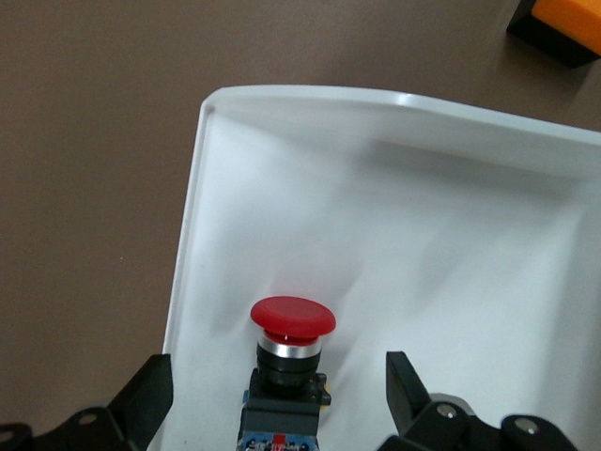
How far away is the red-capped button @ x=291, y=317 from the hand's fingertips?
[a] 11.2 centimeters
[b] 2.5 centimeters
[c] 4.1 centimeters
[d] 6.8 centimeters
[b]
